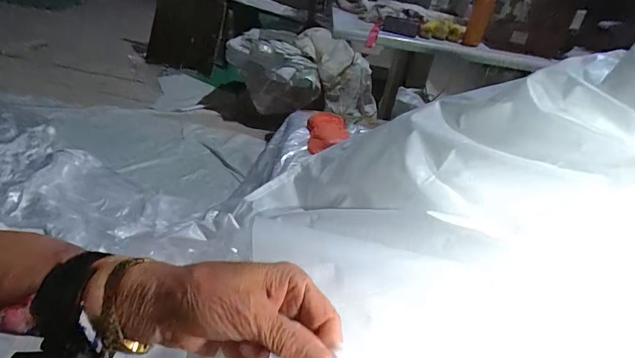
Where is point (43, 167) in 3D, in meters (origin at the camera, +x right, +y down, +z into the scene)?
(-1.020, -0.044, 1.365)

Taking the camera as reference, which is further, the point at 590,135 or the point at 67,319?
the point at 590,135

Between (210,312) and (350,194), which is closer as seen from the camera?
(210,312)

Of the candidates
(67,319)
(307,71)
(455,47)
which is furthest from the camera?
(307,71)

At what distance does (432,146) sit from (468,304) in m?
0.233

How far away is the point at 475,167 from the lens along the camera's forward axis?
46.9 centimetres

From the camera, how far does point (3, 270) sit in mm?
254

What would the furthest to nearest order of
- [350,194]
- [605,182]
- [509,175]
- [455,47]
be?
1. [455,47]
2. [350,194]
3. [509,175]
4. [605,182]

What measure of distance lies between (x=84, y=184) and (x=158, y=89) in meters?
1.059

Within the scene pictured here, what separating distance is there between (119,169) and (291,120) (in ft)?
2.513

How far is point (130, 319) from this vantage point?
233 millimetres

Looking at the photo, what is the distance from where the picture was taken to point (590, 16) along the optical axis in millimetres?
1439

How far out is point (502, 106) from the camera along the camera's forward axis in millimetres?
462

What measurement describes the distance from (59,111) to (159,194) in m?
1.144

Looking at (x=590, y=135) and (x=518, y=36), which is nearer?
(x=590, y=135)

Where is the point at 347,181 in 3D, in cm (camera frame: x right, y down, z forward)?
(4.7, 0.3, 57.0)

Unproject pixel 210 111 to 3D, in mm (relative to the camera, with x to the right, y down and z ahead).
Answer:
(-606, -384, 2082)

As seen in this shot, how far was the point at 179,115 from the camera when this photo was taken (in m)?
2.027

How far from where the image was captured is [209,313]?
0.209 metres

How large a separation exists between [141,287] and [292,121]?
3.356 ft

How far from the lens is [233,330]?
20.8cm

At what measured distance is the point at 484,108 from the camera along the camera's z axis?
0.483 m

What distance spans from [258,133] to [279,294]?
67.57 inches
